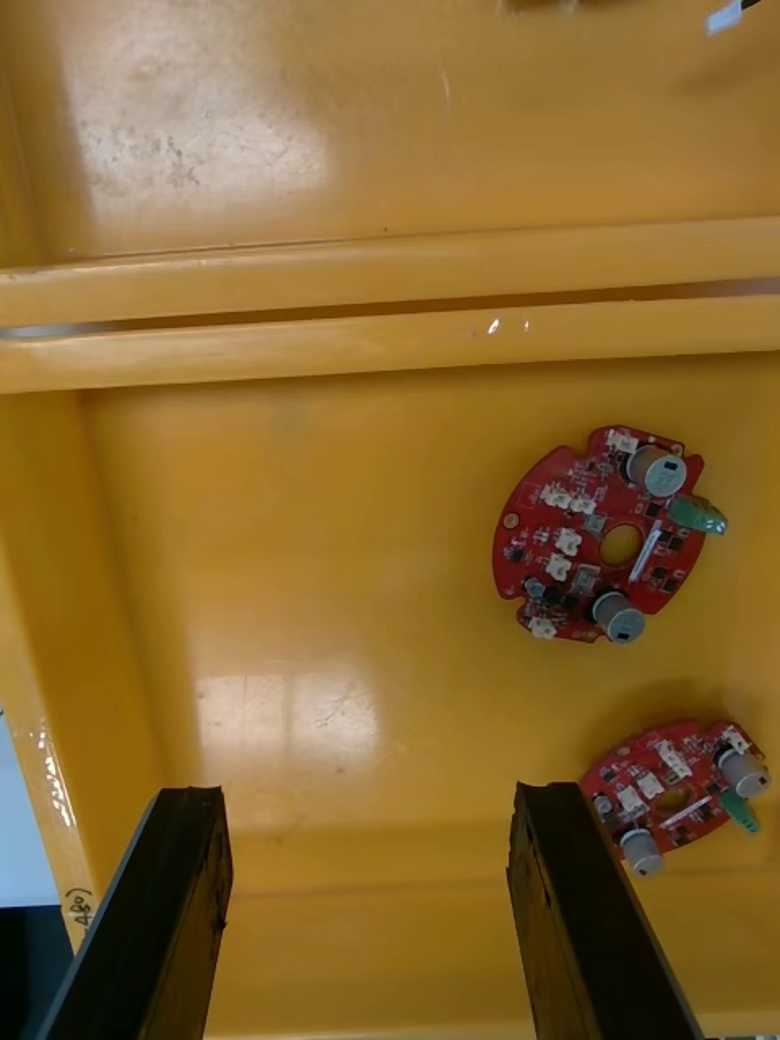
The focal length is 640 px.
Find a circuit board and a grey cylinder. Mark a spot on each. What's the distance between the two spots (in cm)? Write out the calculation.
Circuit board: pixel (551, 537), depth ≈ 24.9 cm
Grey cylinder: pixel (657, 472), depth ≈ 22.8 cm
Difference in the image plane ≈ 4.1 cm
Depth difference = 24.9 - 22.8 = 2.1 cm
Distance = sqrt(difference in the image plane^2 + depth difference^2) = sqrt(4.1^2 + 2.1^2) = 4.6 cm
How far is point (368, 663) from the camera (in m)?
0.283
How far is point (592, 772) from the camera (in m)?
0.287
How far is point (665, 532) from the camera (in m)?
0.257
